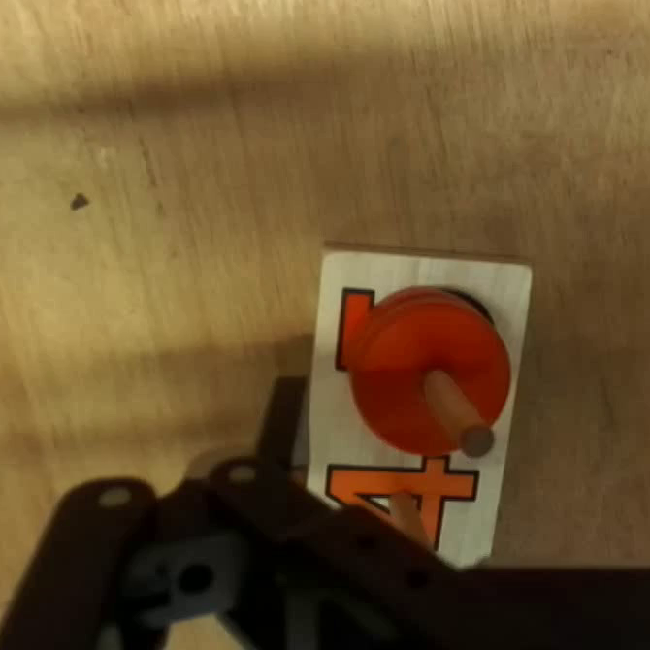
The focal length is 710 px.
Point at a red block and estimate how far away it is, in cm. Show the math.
Position in the image: (429, 379)
Endpoints: (360, 413), (493, 326)
Apparent span = √((493 − 360)² + (413 − 326)²) = 159 px
Actual span ≈ 4.0 cm
Depth = focal length × actual span / apparent span = 710 × 4.0 / 159 = 17.9 cm
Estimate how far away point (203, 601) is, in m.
0.114
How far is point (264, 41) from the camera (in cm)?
17.0
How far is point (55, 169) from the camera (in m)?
0.172
